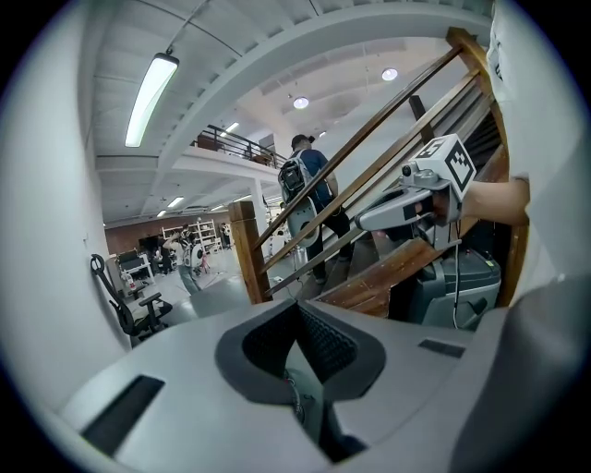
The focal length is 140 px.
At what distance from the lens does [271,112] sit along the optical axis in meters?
4.486

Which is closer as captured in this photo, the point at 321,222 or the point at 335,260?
the point at 321,222

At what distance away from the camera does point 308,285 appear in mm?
1682

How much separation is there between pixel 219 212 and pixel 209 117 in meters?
6.041

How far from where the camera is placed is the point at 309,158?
122.6cm

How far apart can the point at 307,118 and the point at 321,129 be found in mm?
1251

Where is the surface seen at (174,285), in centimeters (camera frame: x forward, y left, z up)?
(286.2, 321.9, -139.3)

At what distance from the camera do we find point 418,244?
65.7 centimetres

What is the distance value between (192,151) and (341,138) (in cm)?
280.3

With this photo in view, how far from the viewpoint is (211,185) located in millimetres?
3796

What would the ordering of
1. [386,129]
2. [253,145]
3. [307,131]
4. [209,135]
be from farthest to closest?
[307,131] > [253,145] > [209,135] > [386,129]

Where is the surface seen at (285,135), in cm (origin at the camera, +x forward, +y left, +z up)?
(552.9, 45.4, 443.4)

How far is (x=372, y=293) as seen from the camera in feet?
2.744

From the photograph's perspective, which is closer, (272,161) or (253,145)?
(253,145)

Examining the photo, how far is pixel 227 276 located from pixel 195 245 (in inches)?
47.34

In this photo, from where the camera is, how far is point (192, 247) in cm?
231.5

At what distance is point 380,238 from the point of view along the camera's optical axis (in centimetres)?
124.7
